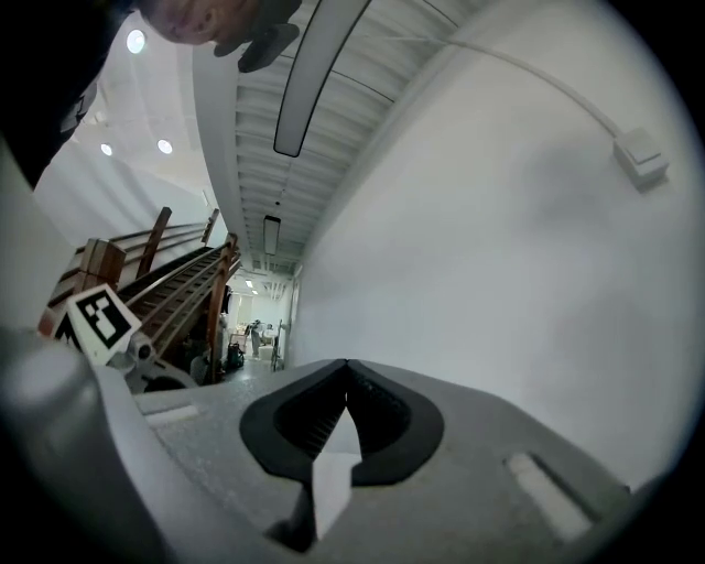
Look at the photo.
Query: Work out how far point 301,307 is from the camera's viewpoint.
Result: The range from the camera to point 301,307 is 2.346 m.
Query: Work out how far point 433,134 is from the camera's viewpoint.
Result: The range from the camera to point 433,134 is 0.503 m.
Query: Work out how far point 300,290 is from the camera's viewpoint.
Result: The range from the camera to point 300,290 is 2.650 m.
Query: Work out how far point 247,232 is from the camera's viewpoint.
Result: The range from the camera to point 247,232 is 2.753 m.
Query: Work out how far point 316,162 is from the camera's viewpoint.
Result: The range from the camera to point 316,162 is 1.435 m.
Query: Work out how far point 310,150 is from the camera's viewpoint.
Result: The range from the camera to point 310,150 is 1.299 m.
